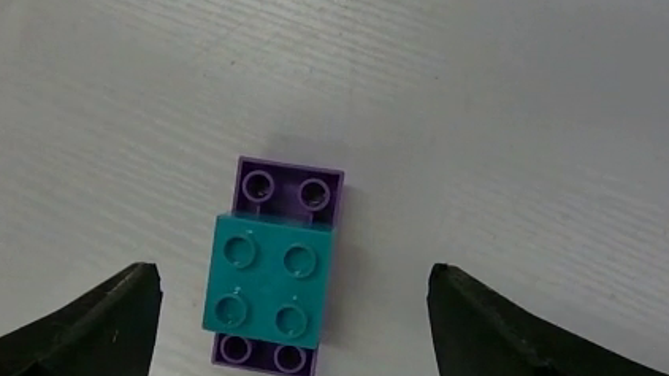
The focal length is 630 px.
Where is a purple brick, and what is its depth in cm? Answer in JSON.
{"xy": [235, 351], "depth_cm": 18.6}
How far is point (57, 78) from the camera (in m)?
0.207
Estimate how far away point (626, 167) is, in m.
0.188
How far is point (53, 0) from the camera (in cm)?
20.6
